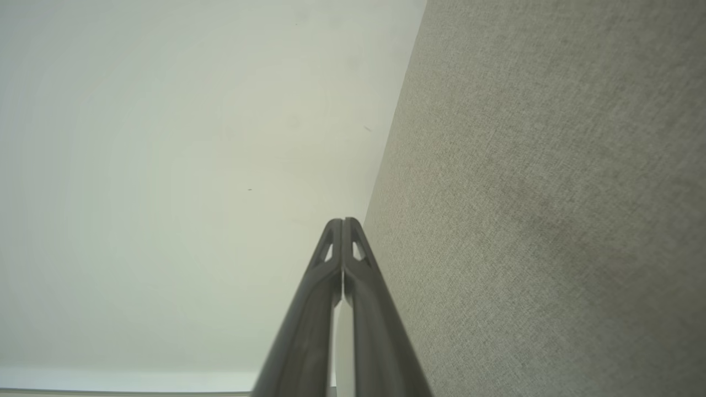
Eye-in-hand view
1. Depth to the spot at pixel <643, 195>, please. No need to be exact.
10 centimeters.
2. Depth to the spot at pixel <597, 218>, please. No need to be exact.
12 centimeters.
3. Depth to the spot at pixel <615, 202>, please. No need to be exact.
11 centimeters.
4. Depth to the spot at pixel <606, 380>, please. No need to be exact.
11 centimeters.
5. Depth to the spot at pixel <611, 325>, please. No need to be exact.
11 centimeters.
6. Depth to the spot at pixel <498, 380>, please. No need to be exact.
16 centimeters.
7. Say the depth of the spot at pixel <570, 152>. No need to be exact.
14 centimeters.
